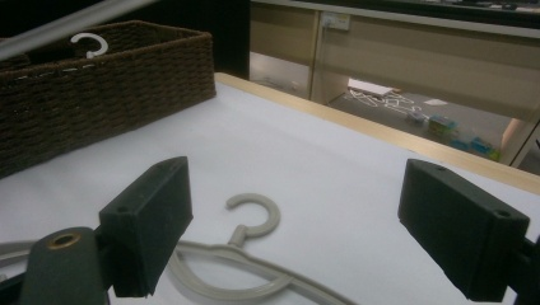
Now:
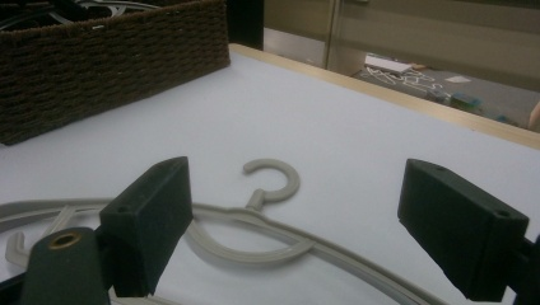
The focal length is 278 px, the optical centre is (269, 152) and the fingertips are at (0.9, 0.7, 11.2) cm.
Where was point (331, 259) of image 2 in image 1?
[308, 294]
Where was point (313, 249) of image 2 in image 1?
[292, 285]
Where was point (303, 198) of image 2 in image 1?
[284, 233]
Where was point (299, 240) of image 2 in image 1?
[278, 276]
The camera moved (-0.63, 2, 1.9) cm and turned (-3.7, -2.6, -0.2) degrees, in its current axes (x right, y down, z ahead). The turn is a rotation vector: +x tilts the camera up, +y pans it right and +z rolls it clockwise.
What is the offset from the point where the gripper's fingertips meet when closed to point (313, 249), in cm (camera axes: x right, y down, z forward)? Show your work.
Match in image 1: (292, 285)
Lens distortion: small
Corrected for the turn = (292, 285) rotated by (3.7, 2.6, 0.2) degrees = (304, 264)
Shift in y = 264 − 249 = 15 px
Pixels from centre = 264 − 152 = 112 px
Depth = (focal length × move down − pixels from centre × move ahead) ÷ shift = (278 × 2 − 112 × 1.9) ÷ 15 = (556 − 212.8) ÷ 15 = 343.2 ÷ 15 = 22.9 cm
Right of the camera = (x − centre x) × depth ÷ focal length = (313 − 269) × 22.9 ÷ 278 = 3.6 cm
Down from the camera = (y − centre y) × depth ÷ focal length = (249 − 152) × 22.9 ÷ 278 = 8.0 cm
From the fingertips = (right, down, depth) − fingertips = (3.6, 8.0, 22.9) − (0.9, 0.7, 11.2) = (2.7, 7.3, 11.7) cm
Between the fingers? no
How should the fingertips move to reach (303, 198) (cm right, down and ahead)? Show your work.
Match in image 1: (284, 233)
Lens distortion: small
Corrected for the turn = (284, 233) rotated by (3.7, 2.6, 0.2) degrees = (296, 214)
Shift in y = 214 − 198 = 16 px
Pixels from centre = 214 − 152 = 62 px
Depth = (focal length × move down − pixels from centre × move ahead) ÷ shift = (278 × 2 − 62 × 1.9) ÷ 16 = (556 − 117.8) ÷ 16 = 438.2 ÷ 16 = 27.4 cm
Right of the camera = (x − centre x) × depth ÷ focal length = (303 − 269) × 27.4 ÷ 278 = 3.4 cm
Down from the camera = (y − centre y) × depth ÷ focal length = (198 − 152) × 27.4 ÷ 278 = 4.5 cm
From the fingertips = (right, down, depth) − fingertips = (3.4, 4.5, 27.4) − (0.9, 0.7, 11.2) = (2.5, 3.8, 16.2) cm
Between the fingers? no
